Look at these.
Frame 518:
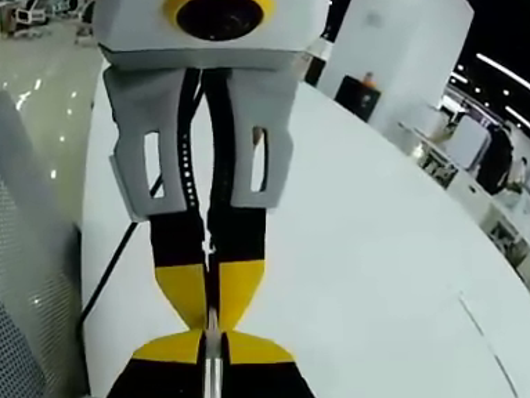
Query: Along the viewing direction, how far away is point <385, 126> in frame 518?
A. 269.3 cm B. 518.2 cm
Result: A
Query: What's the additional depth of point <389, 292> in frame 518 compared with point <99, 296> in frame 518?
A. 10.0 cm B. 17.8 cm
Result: B
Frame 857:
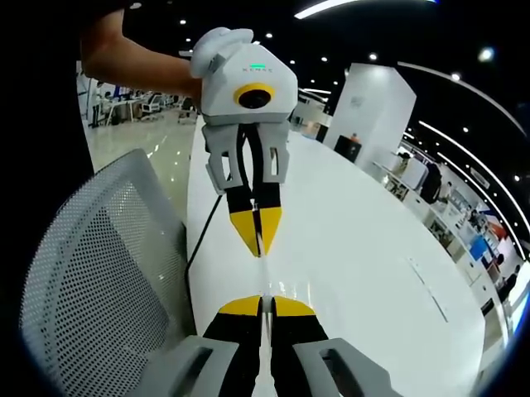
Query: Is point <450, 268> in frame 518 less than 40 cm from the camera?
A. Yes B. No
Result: B
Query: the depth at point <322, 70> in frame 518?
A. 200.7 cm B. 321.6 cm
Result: B
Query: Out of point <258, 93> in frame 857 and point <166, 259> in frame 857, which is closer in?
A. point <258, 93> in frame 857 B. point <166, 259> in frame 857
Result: A
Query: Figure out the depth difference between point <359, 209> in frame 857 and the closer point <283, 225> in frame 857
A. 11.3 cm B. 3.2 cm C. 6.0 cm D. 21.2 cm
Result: D
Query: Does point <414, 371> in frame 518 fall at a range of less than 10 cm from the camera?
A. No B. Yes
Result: A
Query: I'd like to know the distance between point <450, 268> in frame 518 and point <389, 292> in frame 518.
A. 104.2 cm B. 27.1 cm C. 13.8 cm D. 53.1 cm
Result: B
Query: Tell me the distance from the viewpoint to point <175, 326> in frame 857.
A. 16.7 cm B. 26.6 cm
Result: A
